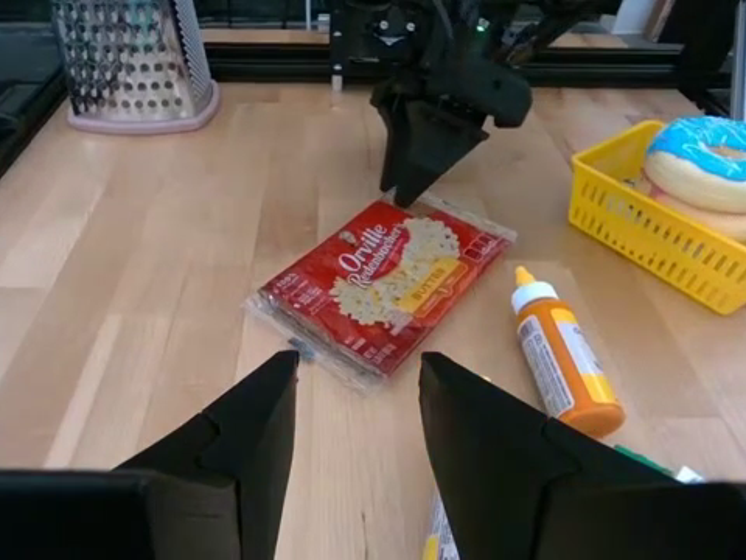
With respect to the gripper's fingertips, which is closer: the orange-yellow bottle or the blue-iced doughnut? The orange-yellow bottle
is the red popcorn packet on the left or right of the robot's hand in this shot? Right
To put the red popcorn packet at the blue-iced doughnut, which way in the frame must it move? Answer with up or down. Up
